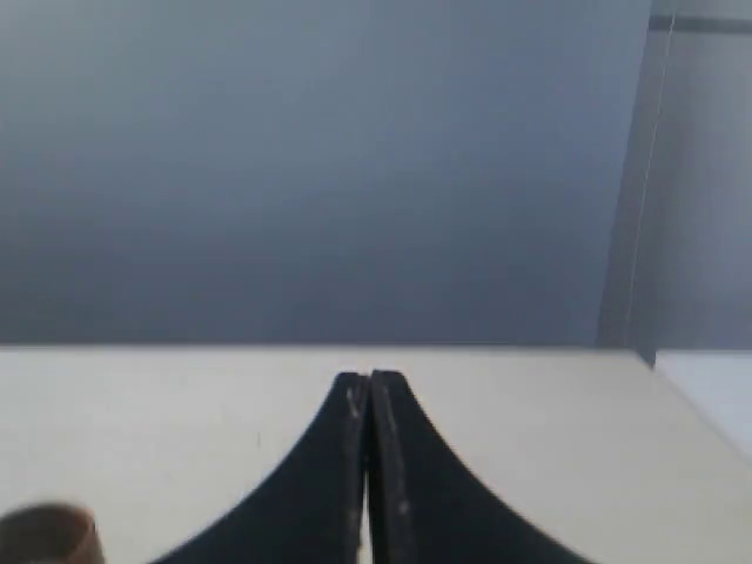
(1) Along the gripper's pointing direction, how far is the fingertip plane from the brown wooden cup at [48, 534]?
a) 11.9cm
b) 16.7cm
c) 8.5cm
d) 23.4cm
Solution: b)
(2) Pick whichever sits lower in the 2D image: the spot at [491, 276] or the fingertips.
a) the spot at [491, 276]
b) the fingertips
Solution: b)
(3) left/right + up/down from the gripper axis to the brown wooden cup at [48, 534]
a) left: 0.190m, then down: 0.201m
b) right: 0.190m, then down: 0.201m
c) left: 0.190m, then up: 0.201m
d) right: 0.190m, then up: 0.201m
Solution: a)
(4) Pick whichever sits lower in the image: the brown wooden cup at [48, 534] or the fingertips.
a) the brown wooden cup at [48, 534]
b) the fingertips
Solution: a)
